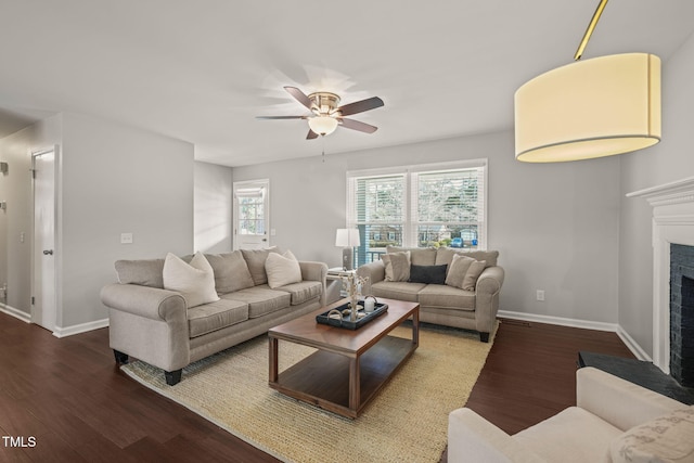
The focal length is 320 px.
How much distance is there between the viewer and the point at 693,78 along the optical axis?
7.17 ft

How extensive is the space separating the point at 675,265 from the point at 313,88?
3.14 m

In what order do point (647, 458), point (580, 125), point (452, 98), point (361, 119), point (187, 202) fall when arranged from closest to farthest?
point (647, 458) → point (580, 125) → point (452, 98) → point (361, 119) → point (187, 202)

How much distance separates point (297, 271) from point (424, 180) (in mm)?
2360

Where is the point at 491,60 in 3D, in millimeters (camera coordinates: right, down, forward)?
(1139, -1347, 2529)

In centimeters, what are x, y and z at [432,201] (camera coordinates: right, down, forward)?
(129, -46, 486)

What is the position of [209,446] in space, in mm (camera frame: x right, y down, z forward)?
(-783, 1226, 1836)

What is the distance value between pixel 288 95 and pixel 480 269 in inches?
112

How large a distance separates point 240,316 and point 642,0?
11.9 ft

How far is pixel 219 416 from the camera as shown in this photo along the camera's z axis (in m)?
2.10

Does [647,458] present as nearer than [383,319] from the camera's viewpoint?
Yes

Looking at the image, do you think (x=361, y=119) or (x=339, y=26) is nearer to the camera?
(x=339, y=26)

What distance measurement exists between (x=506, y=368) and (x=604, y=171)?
2.68m

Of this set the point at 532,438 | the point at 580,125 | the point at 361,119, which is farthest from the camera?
the point at 361,119

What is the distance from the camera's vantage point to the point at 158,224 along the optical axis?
4547 mm

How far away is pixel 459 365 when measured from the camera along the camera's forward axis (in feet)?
9.41

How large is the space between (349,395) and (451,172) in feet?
11.8

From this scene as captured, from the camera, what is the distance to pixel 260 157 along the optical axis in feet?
20.0

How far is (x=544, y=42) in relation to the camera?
2277mm

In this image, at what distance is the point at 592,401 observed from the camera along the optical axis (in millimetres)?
1436

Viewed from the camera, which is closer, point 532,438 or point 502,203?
point 532,438

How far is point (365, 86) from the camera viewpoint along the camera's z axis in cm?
296

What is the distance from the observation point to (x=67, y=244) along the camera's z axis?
3.67 meters
